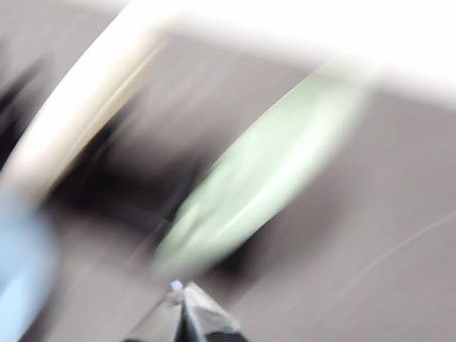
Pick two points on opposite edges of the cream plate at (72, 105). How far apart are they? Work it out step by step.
True size ≈ 19.1 cm
Opposite edges: (3, 194), (158, 17)
Apparent size = √((158 − 3)² + (194 − 17)²) = 235 px
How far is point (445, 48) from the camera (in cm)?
67.1
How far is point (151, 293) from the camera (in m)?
0.40
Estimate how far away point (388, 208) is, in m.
0.51
